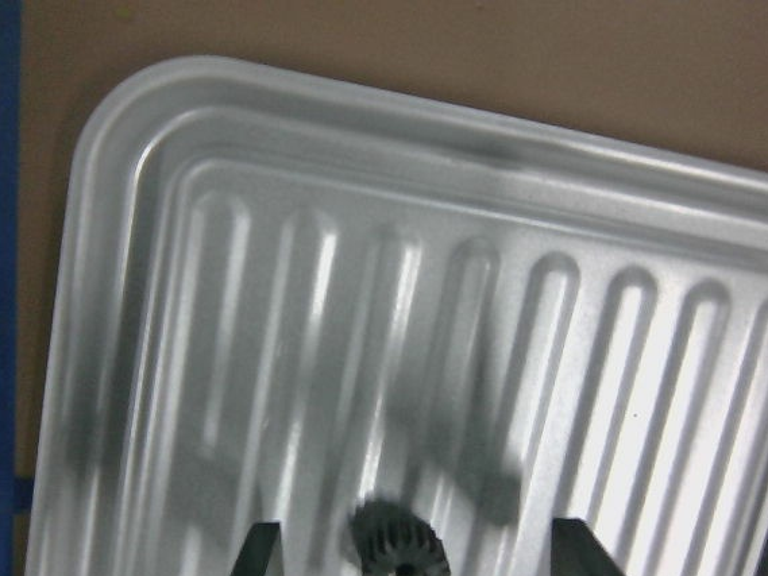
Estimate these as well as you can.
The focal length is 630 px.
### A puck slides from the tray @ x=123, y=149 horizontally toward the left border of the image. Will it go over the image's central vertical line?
No

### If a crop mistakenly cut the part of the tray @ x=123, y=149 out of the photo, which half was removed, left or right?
Left

